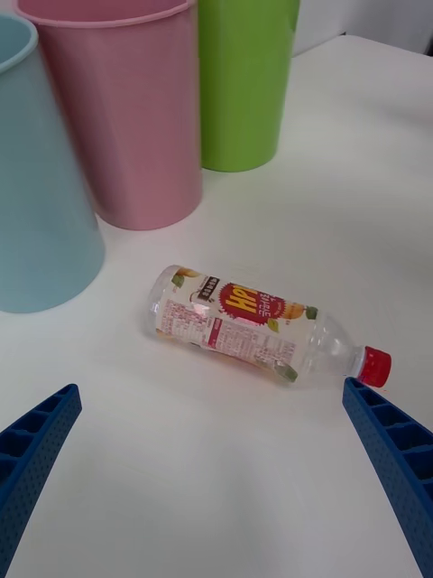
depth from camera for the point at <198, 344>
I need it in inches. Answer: 12.5 in
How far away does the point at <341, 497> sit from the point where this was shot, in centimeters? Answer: 27.1 cm
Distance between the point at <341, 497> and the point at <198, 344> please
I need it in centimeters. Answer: 16.5 cm
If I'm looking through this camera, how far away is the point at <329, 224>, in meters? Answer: 0.446 m
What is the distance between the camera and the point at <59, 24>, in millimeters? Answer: 270 mm
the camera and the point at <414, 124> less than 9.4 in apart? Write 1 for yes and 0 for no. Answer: 0
